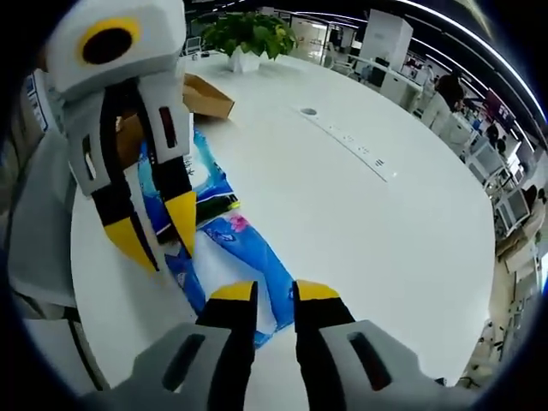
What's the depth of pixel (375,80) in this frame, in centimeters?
about 317.8 centimeters
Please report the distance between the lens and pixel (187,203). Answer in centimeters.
about 10.7 centimeters
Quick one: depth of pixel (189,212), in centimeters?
about 10.9 centimeters
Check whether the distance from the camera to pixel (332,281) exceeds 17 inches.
nope
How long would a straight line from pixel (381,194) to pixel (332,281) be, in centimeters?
about 17.4 centimeters
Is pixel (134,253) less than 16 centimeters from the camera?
yep
